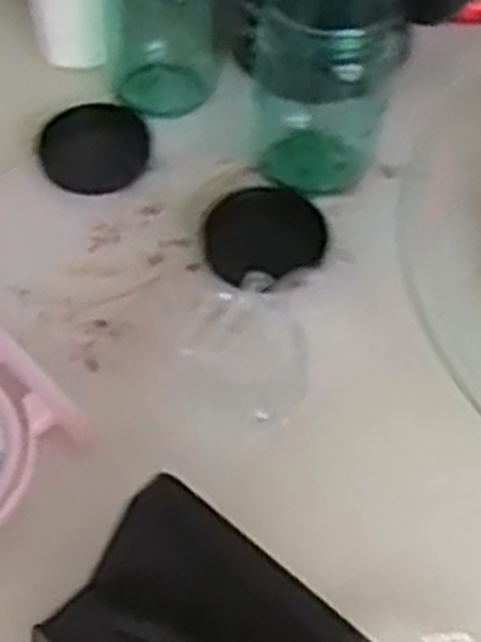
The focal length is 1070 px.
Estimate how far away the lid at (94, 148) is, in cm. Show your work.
Edges: (36, 148), (151, 148)
Physical size ~ 8.0 cm
Apparent size = 151 - 36 = 115 px
Depth = focal length * physical size / apparent size = 1070 * 8.0 / 115 = 74.4 cm
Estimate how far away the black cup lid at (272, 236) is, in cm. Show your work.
Edges: (201, 236), (328, 236)
Physical size ~ 8.2 cm
Apparent size = 328 - 201 = 127 px
Depth = focal length * physical size / apparent size = 1070 * 8.2 / 127 = 69.1 cm
